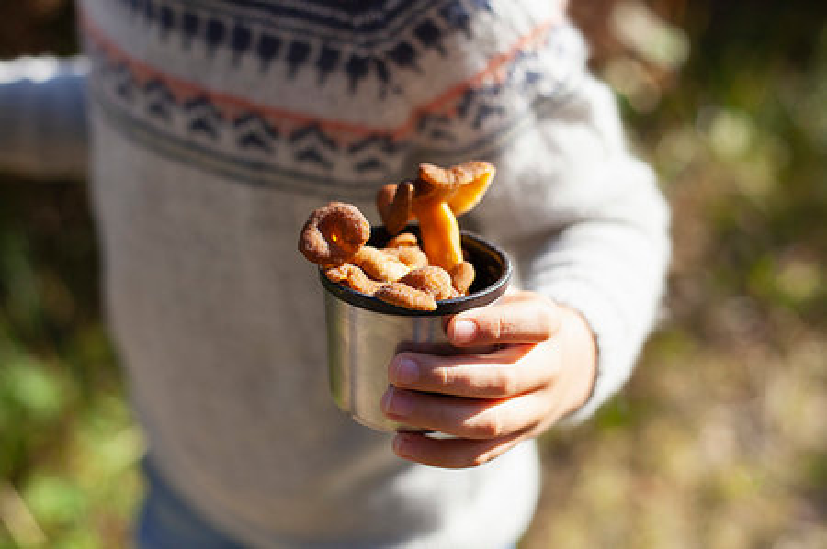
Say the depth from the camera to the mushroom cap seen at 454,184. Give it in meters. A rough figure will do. Somewhere near 0.47 meters.
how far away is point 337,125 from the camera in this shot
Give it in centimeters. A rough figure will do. 60 centimeters from the camera.
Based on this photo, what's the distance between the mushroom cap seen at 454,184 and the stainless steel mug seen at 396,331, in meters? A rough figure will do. Just about 0.06 meters.
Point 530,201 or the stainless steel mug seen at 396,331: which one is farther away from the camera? It's point 530,201.
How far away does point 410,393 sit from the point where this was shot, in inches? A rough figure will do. I'd estimate 19 inches.
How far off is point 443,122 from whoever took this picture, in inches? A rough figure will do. Around 23 inches.
